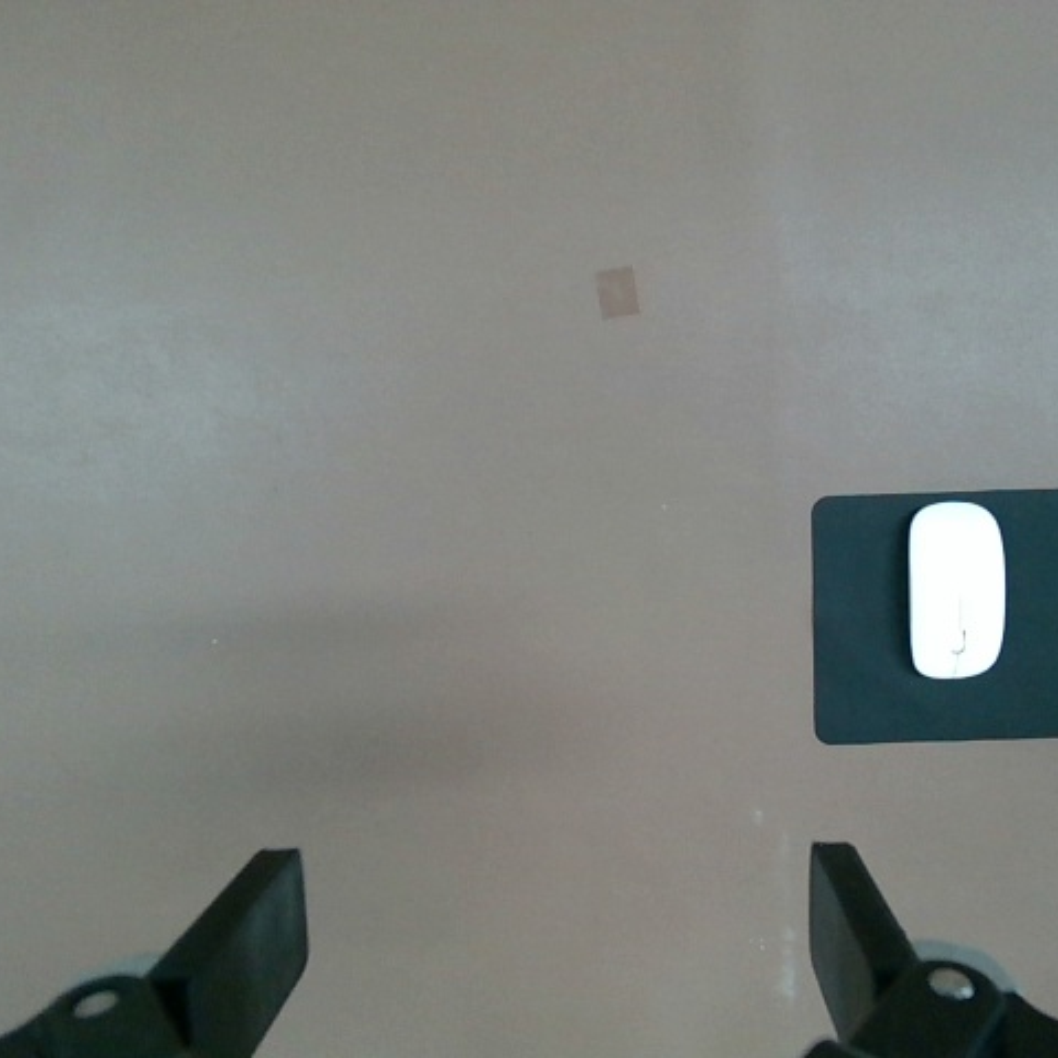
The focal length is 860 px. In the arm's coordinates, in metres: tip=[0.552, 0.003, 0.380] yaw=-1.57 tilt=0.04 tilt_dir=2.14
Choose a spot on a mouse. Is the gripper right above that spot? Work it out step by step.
Mouse: pixel (953, 538)
Where the gripper would land: (622, 567)
Offset right in the picture ≈ 0.208 m
Offset up in the picture ≈ 0.016 m
Picture right, in the arm's axes = (cos(yaw), sin(yaw)) = (cos(-1.57), sin(-1.57)) = (0.001, -1.000)
Picture up, in the arm's axes = (-sin(yaw), cos(yaw)) = (1.000, 0.001)
Move = offset right × picture right + offset up × picture up = 0.208 × (0.001, -1.000) + 0.016 × (1.000, 0.001) = (0.016, -0.208) m
New position = tip + move = (0.552, 0.003) + (0.016, -0.208) = (0.568, -0.205) m
Distance to move = √(0.016² + (-0.208)²) = 0.209 m
Lined up (within 0.02 m)? 0.209 ≥ 0.02, so no
